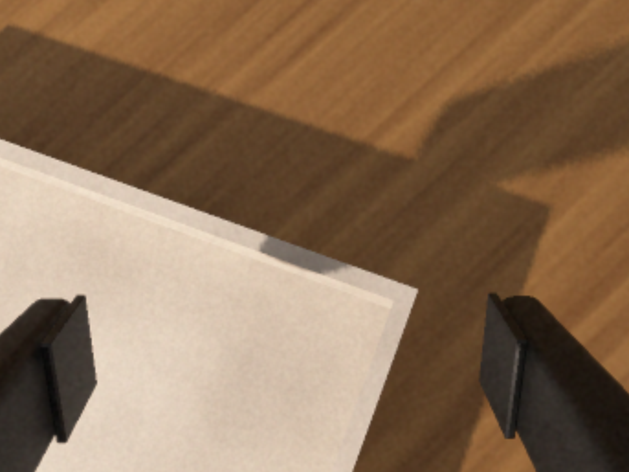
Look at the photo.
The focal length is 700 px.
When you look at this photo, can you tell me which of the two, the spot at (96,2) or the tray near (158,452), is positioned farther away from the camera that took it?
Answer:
the spot at (96,2)
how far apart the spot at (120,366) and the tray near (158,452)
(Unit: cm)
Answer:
2.1 cm
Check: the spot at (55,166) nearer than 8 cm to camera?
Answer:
nope
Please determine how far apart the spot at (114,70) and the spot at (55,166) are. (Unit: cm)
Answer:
3.8 cm
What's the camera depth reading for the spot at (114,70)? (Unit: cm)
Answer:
17.2 cm
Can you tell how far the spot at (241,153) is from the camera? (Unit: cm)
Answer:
16.5 cm
